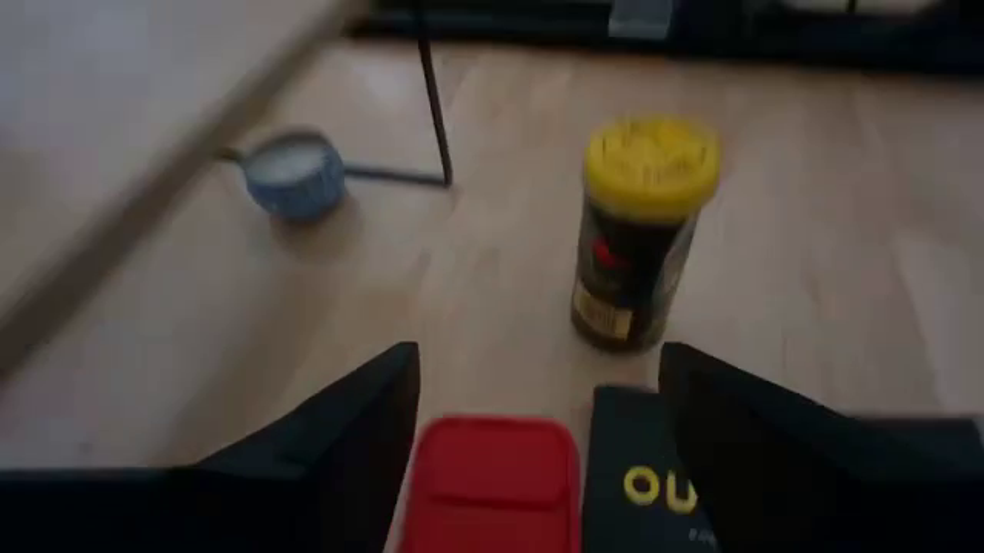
Fingertips: closer than 4 cm to the yellow-topped jar at (643, 228)? Yes or no? No
How far is the pale little jar at (294, 171) beyond where the jaws currently end, along the gripper axis? Answer in a sentence. I'd say 21.3 cm.
wrist view, fingers at the pale little jar at (294, 171), up or down? Answer in a sentence. Camera frame says up.
Looking at the gripper, is the pale little jar at (294, 171) off to its left or its right? Answer in a sentence. It's left for the pale little jar at (294, 171).
